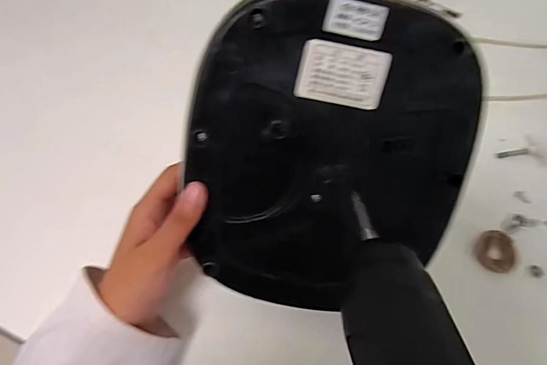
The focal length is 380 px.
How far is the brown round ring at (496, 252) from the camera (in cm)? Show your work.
Edge pixels: (473, 252), (517, 252)
Real span ~ 3.8 cm
Apparent span = 517 - 473 = 44 px
Distance from the camera = focal length * real span / apparent span = 380 * 3.8 / 44 = 32.8 cm
